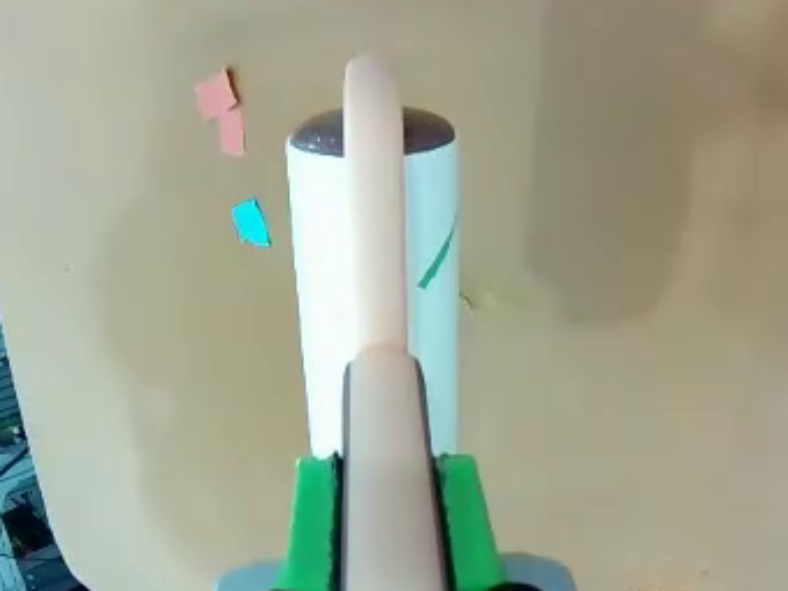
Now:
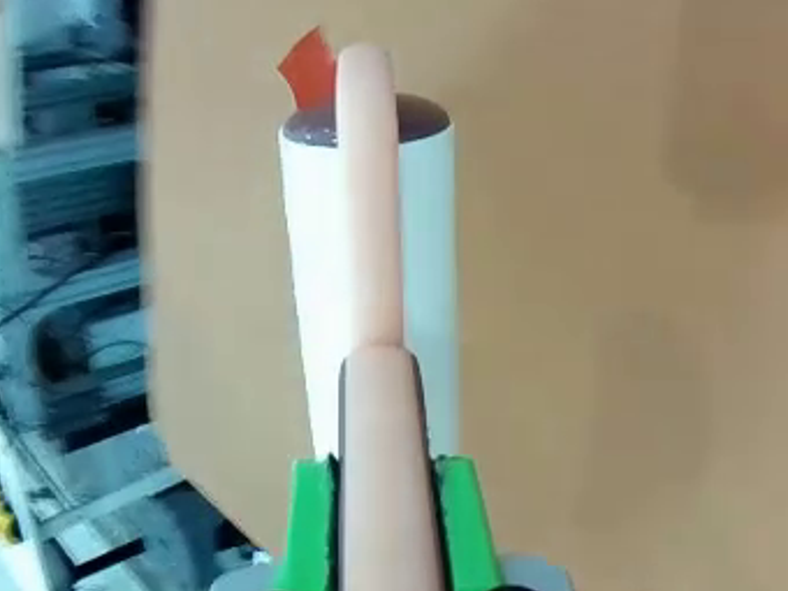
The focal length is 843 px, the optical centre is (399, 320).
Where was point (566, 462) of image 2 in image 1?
[266, 480]
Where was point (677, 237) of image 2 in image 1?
[266, 272]
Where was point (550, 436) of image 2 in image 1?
[251, 462]
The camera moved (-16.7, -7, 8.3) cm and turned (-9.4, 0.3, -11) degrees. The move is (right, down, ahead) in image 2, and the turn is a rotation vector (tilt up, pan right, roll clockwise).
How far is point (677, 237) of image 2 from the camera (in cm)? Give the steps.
Match in image 1: (266, 272)
Lens distortion: too large to triangulate
Depth by eye: about 32.1 cm
